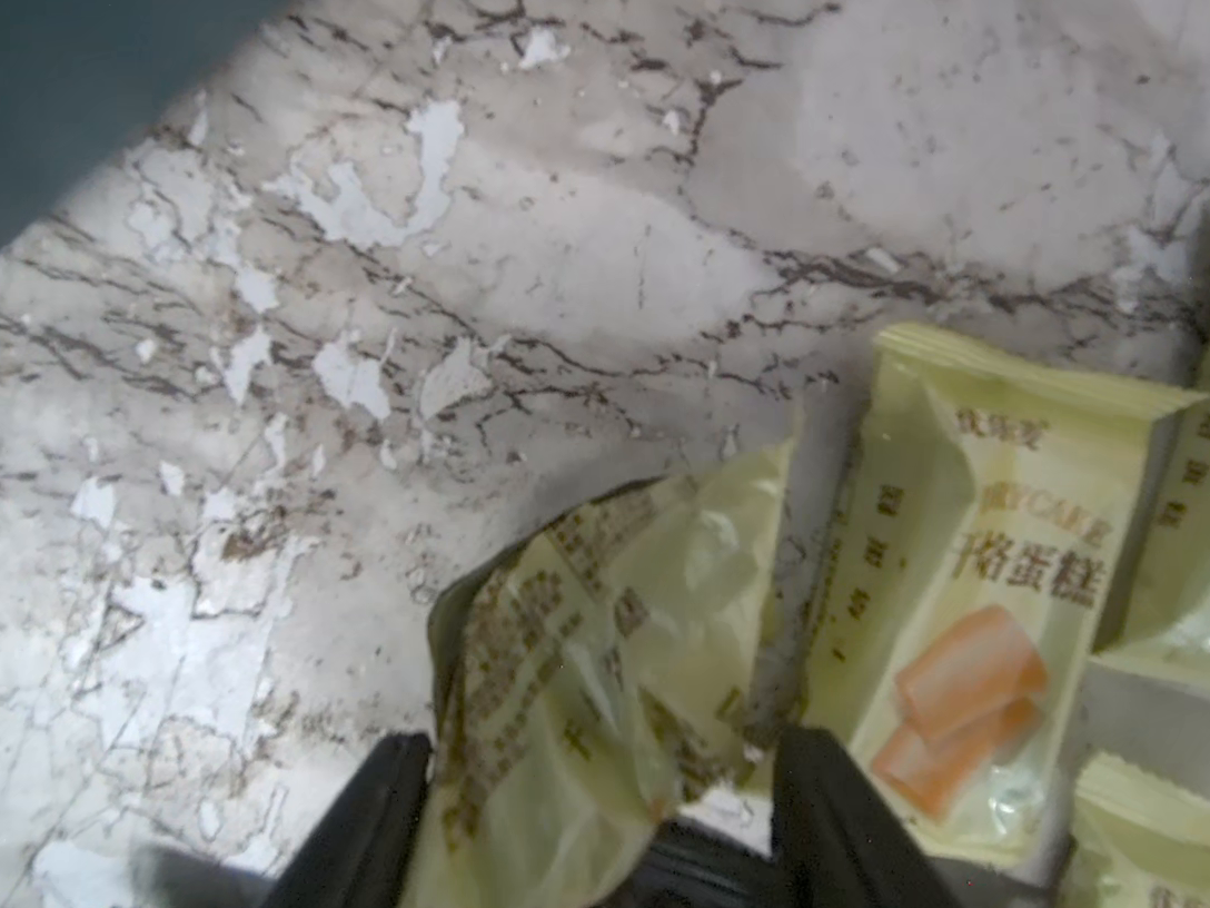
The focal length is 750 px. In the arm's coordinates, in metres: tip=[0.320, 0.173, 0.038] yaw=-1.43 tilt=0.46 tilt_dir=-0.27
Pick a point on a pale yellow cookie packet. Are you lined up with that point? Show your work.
Pale yellow cookie packet: at (1206, 898)
Where the gripper would land: (557, 681)
Error right in the picture ≈ 0.109 m
Error up in the picture ≈ -0.037 m
Picture right, in the arm's axes = (cos(yaw), sin(yaw)) = (cos(-1.43), sin(-1.43)) = (0.140, -0.990)
Picture up, in the arm's axes = (-sin(yaw), cos(yaw)) = (0.990, 0.140)
Move = error right × picture right + error up × picture up = 0.109 × (0.140, -0.990) + (-0.037) × (0.990, 0.140) = (-0.021, -0.113) m
Target = tip + move = (0.320, 0.173) + (-0.021, -0.113) = (0.299, 0.060) m
Length of the move = √((-0.021)² + (-0.113)²) = 0.115 m
Lined up (within 0.02 m)? 0.115 ≥ 0.02, so no
